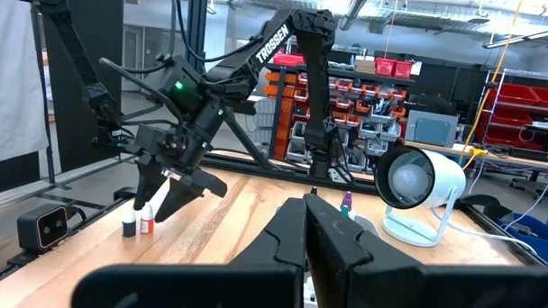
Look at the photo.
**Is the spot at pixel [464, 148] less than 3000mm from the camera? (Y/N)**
Y

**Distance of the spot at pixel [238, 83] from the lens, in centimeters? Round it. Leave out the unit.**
47

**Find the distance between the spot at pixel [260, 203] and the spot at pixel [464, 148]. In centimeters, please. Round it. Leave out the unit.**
205

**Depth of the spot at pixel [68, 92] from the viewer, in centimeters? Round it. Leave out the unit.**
238

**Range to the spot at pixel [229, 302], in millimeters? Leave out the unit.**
35

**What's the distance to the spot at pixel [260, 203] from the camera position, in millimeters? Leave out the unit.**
612

